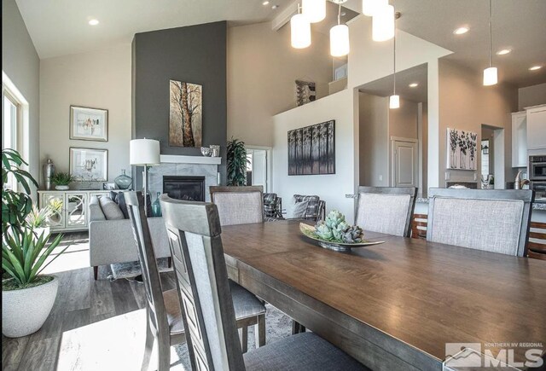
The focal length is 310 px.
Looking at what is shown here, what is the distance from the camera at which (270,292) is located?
104 cm

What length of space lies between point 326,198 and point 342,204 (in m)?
0.51

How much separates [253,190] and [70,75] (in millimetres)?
5922

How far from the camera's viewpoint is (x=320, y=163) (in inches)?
261

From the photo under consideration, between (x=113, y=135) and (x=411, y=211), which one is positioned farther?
(x=113, y=135)

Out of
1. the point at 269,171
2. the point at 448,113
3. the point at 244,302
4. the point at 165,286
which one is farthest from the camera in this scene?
the point at 269,171

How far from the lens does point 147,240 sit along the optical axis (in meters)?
1.19

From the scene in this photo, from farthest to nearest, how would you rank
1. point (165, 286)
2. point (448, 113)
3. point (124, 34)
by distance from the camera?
point (124, 34) > point (448, 113) > point (165, 286)

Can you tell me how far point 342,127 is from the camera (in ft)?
19.8

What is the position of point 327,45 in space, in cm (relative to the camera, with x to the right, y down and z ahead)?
(157, -407, 888)

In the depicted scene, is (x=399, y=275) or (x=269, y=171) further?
(x=269, y=171)

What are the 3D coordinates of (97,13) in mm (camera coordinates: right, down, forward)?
(-2664, -2618, 4645)

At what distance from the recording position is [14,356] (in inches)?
72.8

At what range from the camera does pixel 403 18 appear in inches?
130

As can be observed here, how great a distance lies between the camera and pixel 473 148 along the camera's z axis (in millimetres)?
4746

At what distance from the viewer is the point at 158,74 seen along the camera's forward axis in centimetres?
615

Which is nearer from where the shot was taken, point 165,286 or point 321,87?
point 165,286

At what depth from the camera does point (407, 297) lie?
83cm

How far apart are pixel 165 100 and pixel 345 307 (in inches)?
247

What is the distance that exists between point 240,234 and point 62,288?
2353mm

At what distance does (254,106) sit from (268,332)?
668cm

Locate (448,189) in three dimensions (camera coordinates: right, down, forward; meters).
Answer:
(0.96, 0.02, 1.67)

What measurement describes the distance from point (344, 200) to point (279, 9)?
185 inches
